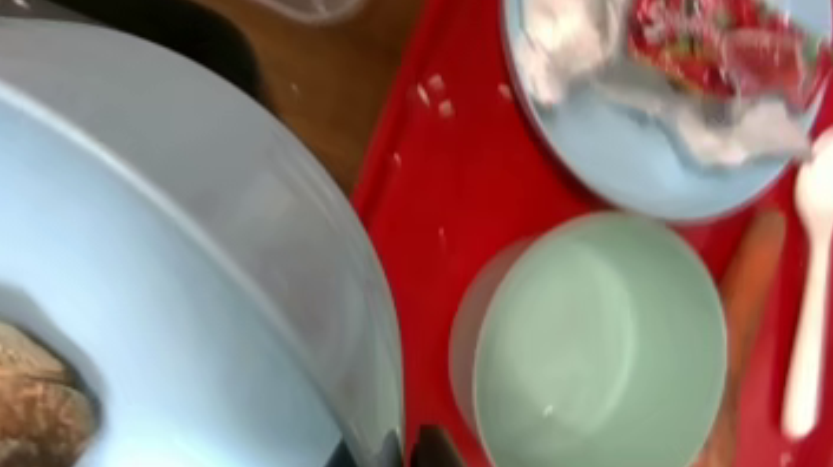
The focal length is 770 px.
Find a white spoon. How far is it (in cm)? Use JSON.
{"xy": [817, 185], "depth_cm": 39.0}
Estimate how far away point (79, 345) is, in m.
0.13
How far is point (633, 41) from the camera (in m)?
0.32
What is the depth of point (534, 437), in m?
0.33
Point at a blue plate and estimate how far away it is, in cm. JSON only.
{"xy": [619, 152], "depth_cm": 34.3}
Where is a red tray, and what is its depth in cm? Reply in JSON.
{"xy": [466, 187], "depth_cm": 32.1}
